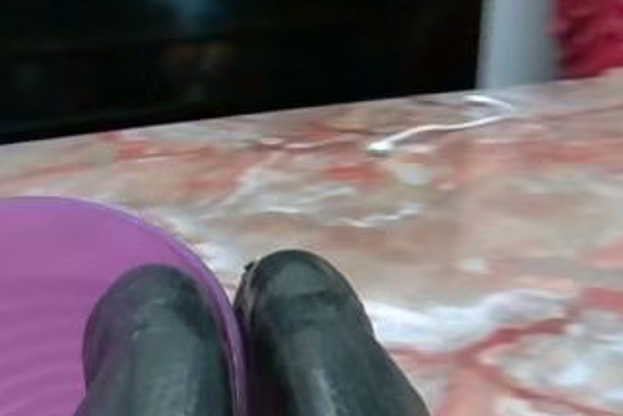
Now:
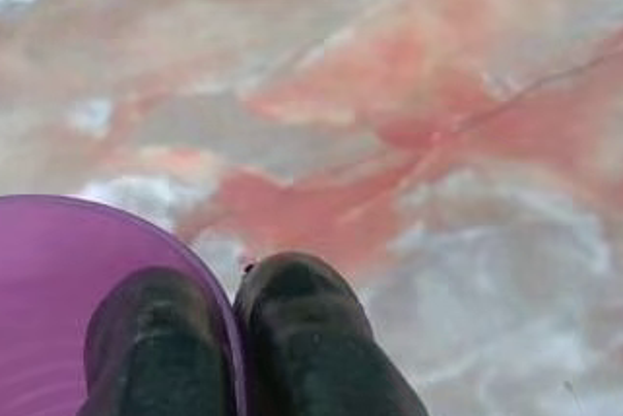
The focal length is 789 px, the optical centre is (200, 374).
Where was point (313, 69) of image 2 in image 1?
[610, 244]
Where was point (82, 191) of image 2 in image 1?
[498, 293]
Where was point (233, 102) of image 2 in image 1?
[568, 257]
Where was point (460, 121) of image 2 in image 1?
out of view
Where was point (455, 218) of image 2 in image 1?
out of view
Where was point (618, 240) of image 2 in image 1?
out of view
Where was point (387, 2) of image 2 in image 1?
out of view
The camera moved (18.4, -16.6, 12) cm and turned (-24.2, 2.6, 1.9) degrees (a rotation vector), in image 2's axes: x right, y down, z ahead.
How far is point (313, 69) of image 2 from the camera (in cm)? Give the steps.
Match in image 1: (610, 244)
Lens distortion: small
Without the rotation = (610, 244) rotated by (24.2, -2.6, -1.9) degrees = (624, -157)
Shift in x = 624 − 313 = 311 px
Pixels from centre = 624 − 200 = 424 px
Depth = (focal length × move right − pixels from centre × move ahead) / shift = (789 × 18.4 − 424 × 12) / 311 = (14517.6 − 5088) / 311 = 9429.6 / 311 = 30.3 cm
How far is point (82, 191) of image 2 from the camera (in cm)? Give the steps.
Match in image 1: (498, 293)
Lens distortion: small
Without the rotation = (498, 293) rotated by (24.2, -2.6, -1.9) degrees = (489, -89)
Shift in x = 489 − 82 = 407 px
Pixels from centre = 489 − 200 = 289 px
Depth = (focal length × move right − pixels from centre × move ahead) / shift = (789 × 18.4 − 289 × 12) / 407 = (14517.6 − 3468) / 407 = 11049.6 / 407 = 27.1 cm
